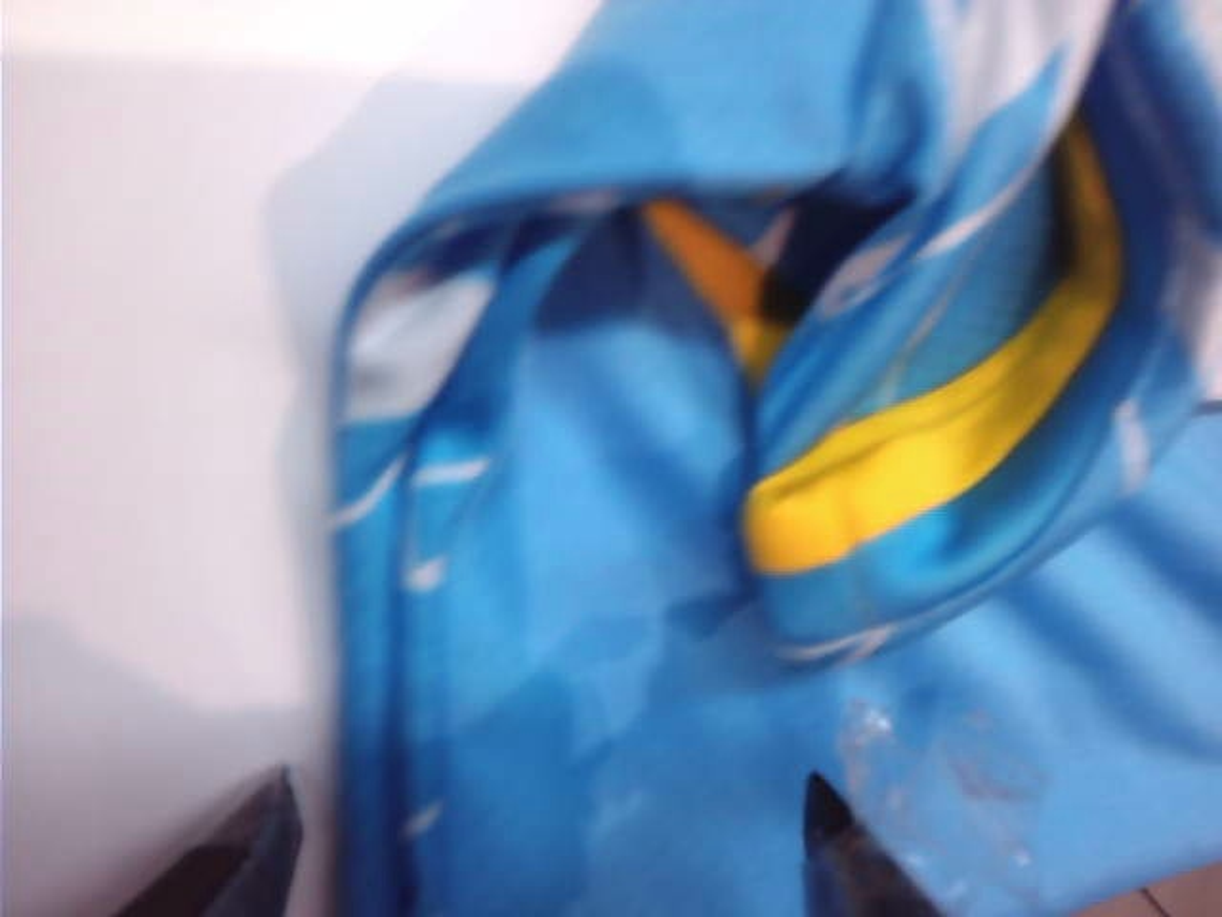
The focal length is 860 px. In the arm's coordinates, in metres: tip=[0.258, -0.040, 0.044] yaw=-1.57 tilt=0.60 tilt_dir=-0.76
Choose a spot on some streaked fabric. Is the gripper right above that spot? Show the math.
Streaked fabric: at (812, 310)
Going straight down, the gripper lands at: (484, 731)
Offset right in the picture ≈ 0.038 m
Offset up in the picture ≈ 0.056 m
Picture right, in the arm's axes = (cos(yaw), sin(yaw)) = (cos(-1.57), sin(-1.57)) = (0.001, -1.000)
Picture up, in the arm's axes = (-sin(yaw), cos(yaw)) = (1.000, 0.001)
Move = offset right · picture right + offset up · picture up = 0.038 · (0.001, -1.000) + 0.056 · (1.000, 0.001) = (0.056, -0.038) m
New position = tip + move = (0.258, -0.040) + (0.056, -0.038) = (0.314, -0.078) m
Distance to move = √(0.056² + (-0.038)²) = 0.068 m
Lined up (within 0.02 m)? 0.068 ≥ 0.02, so no
